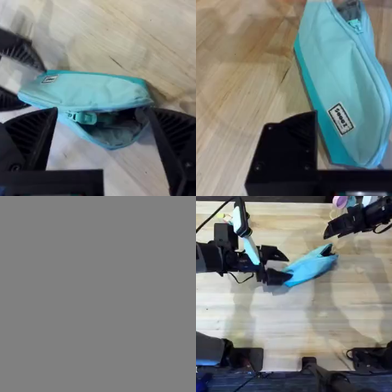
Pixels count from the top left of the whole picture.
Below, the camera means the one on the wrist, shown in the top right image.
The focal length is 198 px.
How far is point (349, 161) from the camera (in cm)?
21.0
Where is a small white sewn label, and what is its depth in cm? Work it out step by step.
Location: (341, 119)
Edge pixels: (334, 106), (347, 131)
Span in the image = √((347 - 334)² + (131 - 106)²) = 28 px
Physical span ≈ 3.2 cm
Distance = focal length · physical span / span in the image = 198 · 3.2 / 28 = 22.6 cm
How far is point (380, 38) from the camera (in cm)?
37.8
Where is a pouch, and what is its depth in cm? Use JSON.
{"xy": [349, 92], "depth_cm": 21.6}
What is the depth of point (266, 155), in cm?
13.2
